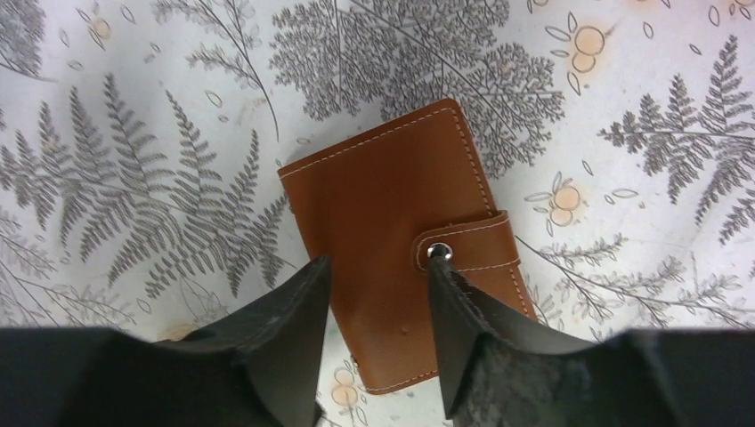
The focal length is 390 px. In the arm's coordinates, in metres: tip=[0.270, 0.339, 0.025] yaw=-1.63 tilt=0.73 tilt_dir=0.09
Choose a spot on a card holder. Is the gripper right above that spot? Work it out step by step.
Card holder: pixel (389, 191)
Where the gripper would land: (381, 261)
Gap right in the image ≈ 0.003 m
Gap up in the image ≈ 0.028 m
Image right, in the arm's axes = (cos(yaw), sin(yaw)) = (cos(-1.63), sin(-1.63)) = (-0.059, -0.998)
Image up, in the arm's axes = (-sin(yaw), cos(yaw)) = (0.998, -0.059)
Move = gap right × image right + gap up × image up = 0.003 × (-0.059, -0.998) + 0.028 × (0.998, -0.059) = (0.028, -0.005) m
Target = tip + move = (0.270, 0.339) + (0.028, -0.005) = (0.298, 0.334) m
Length of the move = √(0.028² + (-0.005)²) = 0.028 m
Lined up (within 0.02 m)? 0.028 ≥ 0.02, so no
